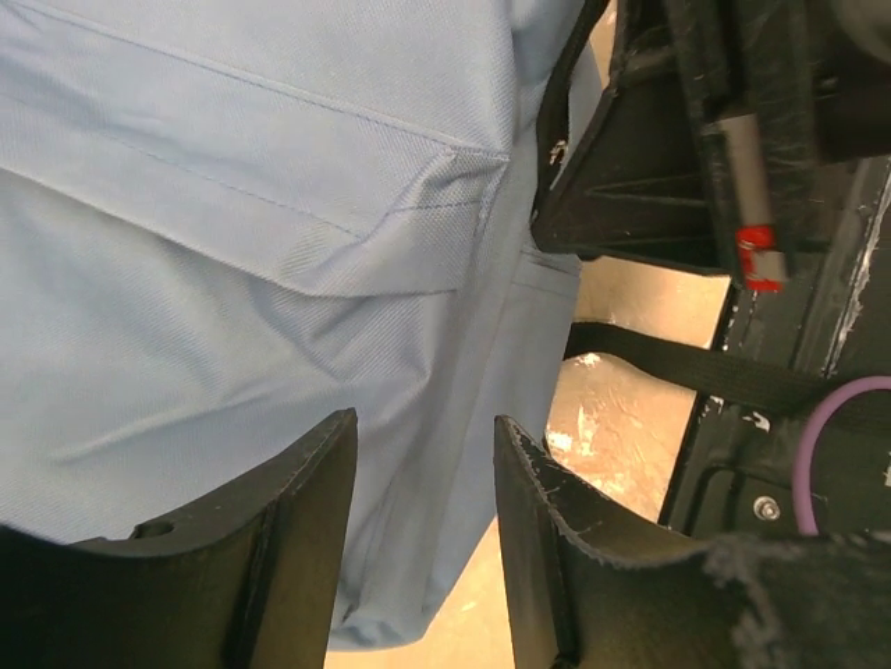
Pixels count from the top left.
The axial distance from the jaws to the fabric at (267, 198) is 2.7 inches.
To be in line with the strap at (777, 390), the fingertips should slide 7.7 inches right.
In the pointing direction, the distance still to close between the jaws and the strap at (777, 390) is 4.1 inches.
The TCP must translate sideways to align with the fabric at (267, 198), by 2.0 inches left.
